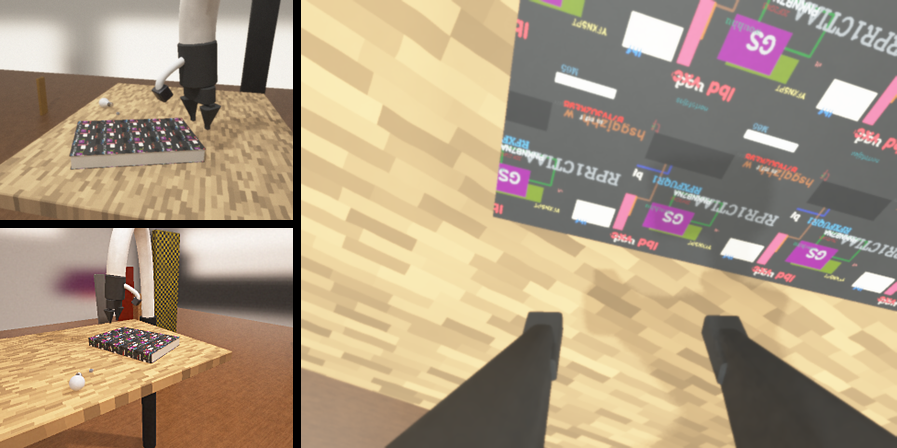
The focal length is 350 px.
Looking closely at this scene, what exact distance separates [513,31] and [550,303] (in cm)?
12.6

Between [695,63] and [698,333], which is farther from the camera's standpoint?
[698,333]

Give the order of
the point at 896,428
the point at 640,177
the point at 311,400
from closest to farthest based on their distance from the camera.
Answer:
the point at 640,177 < the point at 896,428 < the point at 311,400

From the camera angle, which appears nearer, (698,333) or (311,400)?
(698,333)

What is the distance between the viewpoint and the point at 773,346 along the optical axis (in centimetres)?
20.2

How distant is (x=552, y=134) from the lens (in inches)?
3.94

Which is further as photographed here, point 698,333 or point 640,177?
point 698,333

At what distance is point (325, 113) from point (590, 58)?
10.3 centimetres

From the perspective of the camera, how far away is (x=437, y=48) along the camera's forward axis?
11.3 cm

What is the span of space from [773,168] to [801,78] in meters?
0.025

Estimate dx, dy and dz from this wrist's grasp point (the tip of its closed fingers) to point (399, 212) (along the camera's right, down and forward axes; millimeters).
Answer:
(-95, -33, 50)

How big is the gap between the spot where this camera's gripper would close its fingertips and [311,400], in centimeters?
269.6

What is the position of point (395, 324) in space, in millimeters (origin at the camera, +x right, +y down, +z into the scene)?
(-114, 56, 198)

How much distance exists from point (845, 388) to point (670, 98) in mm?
235

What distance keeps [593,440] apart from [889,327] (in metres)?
0.218

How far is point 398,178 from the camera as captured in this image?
0.142 metres

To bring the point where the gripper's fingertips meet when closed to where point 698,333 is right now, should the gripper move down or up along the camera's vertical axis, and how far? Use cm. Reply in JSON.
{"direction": "down", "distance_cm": 3.2}

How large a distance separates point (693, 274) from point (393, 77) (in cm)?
14.5

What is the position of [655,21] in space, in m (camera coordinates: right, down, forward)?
(0.013, -0.047, 0.083)

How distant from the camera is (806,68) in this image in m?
0.088

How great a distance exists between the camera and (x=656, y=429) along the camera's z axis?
266mm

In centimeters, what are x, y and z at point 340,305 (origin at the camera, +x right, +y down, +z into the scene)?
(-13.9, 4.4, 19.0)

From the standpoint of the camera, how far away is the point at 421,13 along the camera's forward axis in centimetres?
10.7

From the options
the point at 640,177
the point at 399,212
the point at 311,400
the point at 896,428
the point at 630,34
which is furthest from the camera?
the point at 311,400

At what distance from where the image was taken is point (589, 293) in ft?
0.587

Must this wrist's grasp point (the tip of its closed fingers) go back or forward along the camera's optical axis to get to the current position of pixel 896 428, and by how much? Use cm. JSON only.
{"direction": "forward", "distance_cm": 15.3}

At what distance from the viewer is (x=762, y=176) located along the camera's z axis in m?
0.106
